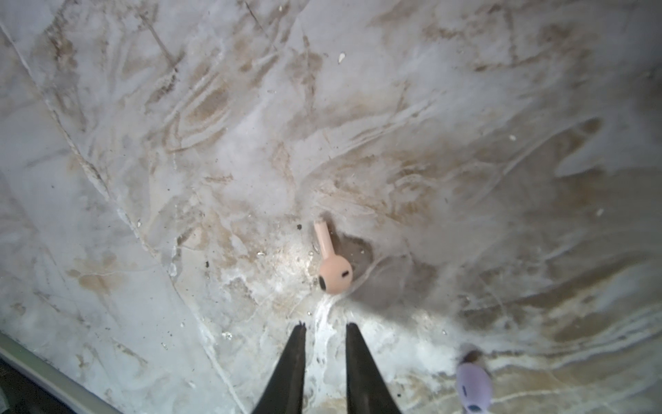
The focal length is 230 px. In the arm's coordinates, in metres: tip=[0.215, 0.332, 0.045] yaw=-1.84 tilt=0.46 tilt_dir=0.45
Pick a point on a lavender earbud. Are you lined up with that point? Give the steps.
Lavender earbud: at (472, 388)
Going straight down, the gripper lands at: (340, 301)
Offset right in the picture: about 0.060 m
Offset up in the picture: about -0.022 m
Picture right, in the arm's axes = (cos(yaw), sin(yaw)) = (cos(-1.84), sin(-1.84)) = (-0.266, -0.964)
Picture up, in the arm's axes = (-sin(yaw), cos(yaw)) = (0.964, -0.266)
Move = offset right * picture right + offset up * picture up = 0.060 * (-0.266, -0.964) + (-0.022) * (0.964, -0.266) = (-0.037, -0.052) m
Goal = tip + move = (0.215, 0.332) + (-0.037, -0.052) = (0.178, 0.280) m
Distance to move = sqrt((-0.037)^2 + (-0.052)^2) = 0.064 m
Lined up (within 0.02 m)? 0.064 >= 0.02, so no
